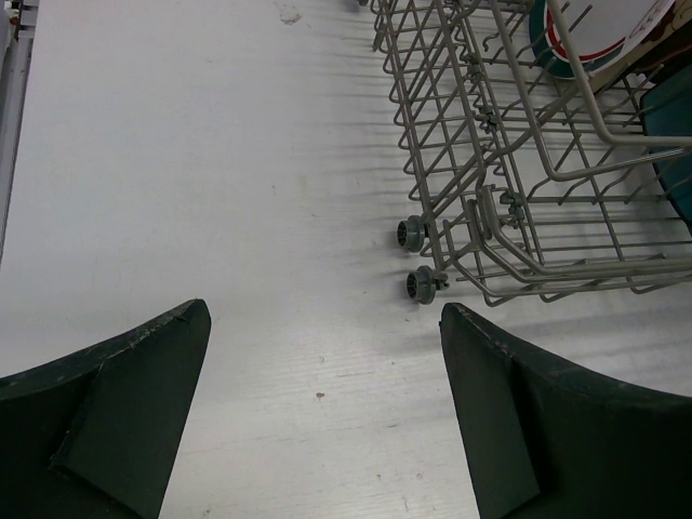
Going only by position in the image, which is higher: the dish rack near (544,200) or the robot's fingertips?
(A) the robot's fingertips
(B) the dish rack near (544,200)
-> (B)
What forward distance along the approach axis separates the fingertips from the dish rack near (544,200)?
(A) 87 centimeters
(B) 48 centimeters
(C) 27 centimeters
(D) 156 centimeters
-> (C)
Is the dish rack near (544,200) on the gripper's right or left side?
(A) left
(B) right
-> (B)
